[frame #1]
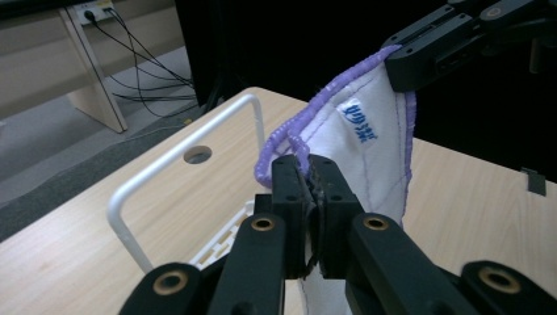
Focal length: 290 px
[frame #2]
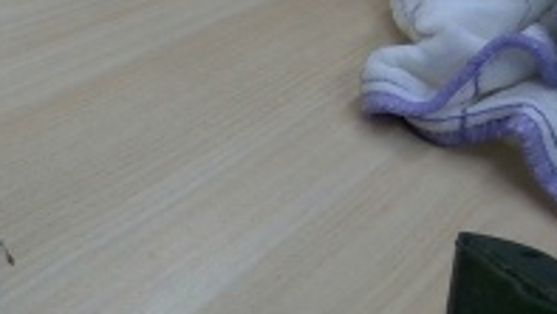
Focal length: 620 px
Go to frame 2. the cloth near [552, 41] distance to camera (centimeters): 21.9
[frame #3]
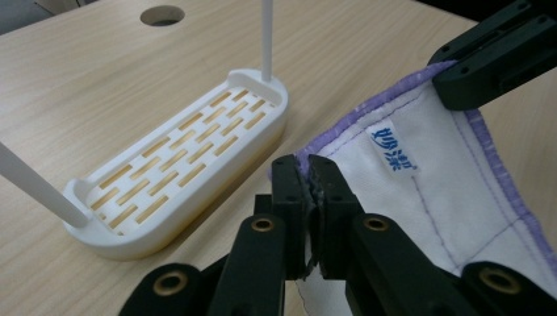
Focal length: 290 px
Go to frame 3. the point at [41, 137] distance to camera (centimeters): 21.0
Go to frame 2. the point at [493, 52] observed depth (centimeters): 21.4
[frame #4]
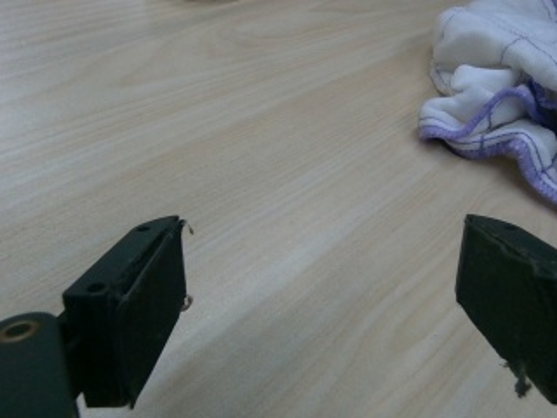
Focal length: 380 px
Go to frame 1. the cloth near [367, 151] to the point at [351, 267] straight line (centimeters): 8.7
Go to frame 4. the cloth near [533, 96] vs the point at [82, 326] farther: cloth near [533, 96]
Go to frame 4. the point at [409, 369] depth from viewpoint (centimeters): 13.1
